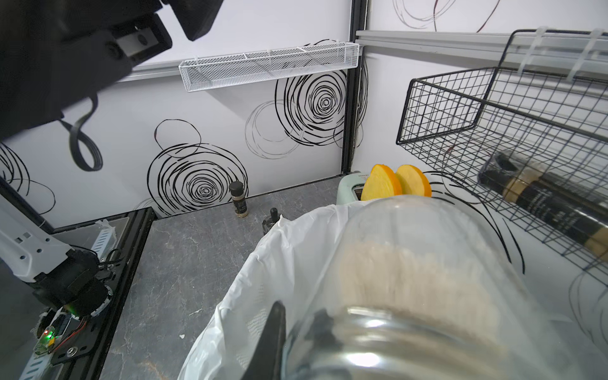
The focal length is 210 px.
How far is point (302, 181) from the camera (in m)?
0.85
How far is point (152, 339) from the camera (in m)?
0.42
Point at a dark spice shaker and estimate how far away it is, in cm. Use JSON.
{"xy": [237, 189], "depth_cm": 61.2}
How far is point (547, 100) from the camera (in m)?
0.27
